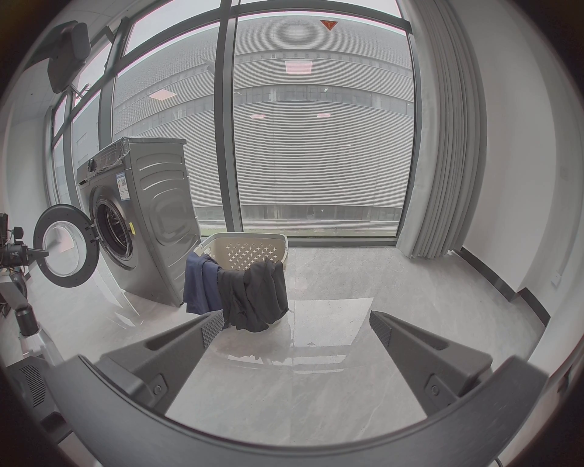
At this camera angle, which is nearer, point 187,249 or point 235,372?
point 235,372

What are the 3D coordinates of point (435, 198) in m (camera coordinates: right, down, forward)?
(1.006, -0.247, 0.861)

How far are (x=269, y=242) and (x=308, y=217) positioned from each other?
25.06 inches

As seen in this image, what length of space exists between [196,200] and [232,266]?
2.630 feet

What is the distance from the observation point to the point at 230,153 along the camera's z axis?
3.336ft

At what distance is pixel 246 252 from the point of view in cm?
76.6

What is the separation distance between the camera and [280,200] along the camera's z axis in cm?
123.4

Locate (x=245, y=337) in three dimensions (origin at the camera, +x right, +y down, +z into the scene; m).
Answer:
(-0.199, 0.452, 0.594)

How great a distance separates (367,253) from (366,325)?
685 millimetres

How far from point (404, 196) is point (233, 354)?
1612 mm

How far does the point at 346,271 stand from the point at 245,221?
0.890 metres

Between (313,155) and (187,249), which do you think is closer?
(187,249)

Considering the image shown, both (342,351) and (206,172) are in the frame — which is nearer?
(342,351)

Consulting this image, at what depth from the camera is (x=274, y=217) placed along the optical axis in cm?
129.8

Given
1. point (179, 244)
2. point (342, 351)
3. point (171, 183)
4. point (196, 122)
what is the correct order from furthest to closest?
point (196, 122)
point (179, 244)
point (171, 183)
point (342, 351)

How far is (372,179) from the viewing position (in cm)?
114.8

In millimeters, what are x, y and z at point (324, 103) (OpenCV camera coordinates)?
(229, -923, 917)

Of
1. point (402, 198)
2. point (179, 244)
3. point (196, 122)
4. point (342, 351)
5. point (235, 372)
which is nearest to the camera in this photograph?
point (235, 372)

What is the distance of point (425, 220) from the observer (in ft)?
3.083

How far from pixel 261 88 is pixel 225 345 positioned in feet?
5.045

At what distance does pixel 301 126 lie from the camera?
0.995 meters

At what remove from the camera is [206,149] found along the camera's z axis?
1.040 metres

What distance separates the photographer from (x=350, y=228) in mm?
1332
